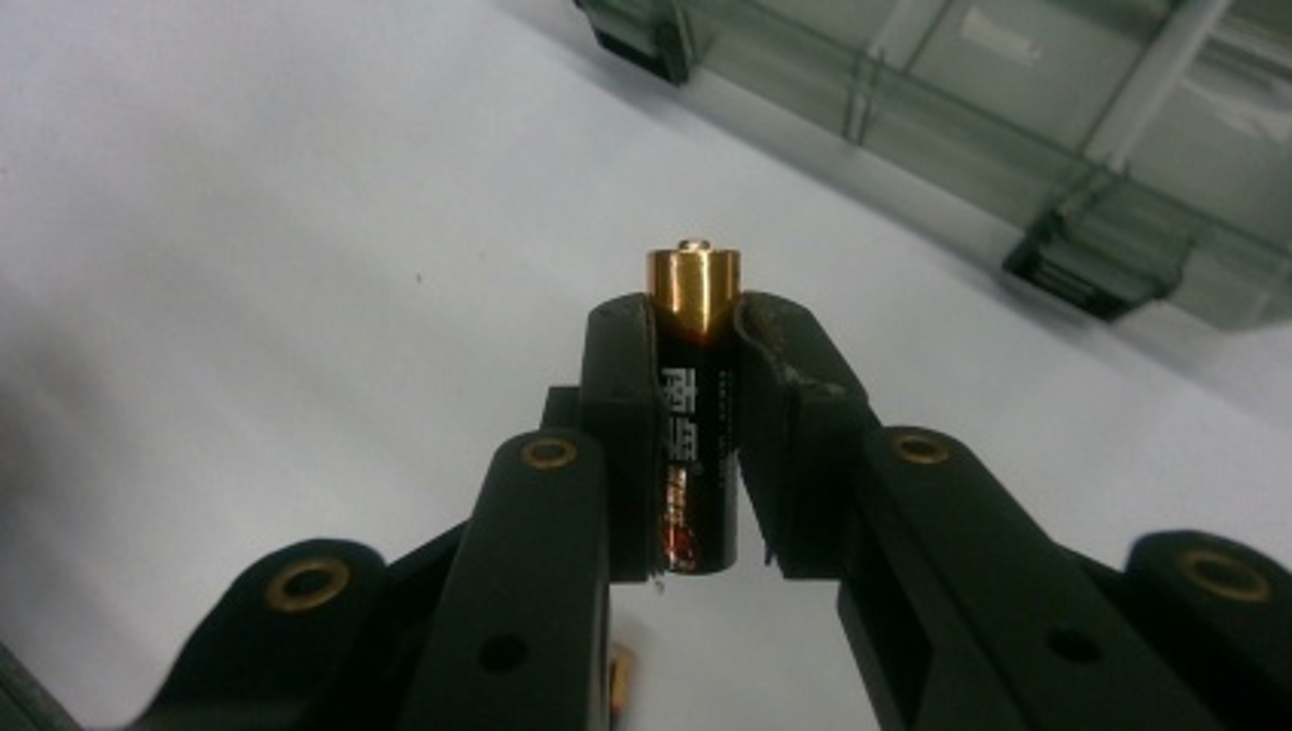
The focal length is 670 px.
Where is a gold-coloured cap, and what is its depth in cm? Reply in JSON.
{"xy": [693, 272], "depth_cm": 8.8}
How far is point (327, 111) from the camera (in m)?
0.203
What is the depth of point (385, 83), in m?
0.200
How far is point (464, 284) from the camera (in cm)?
18.6
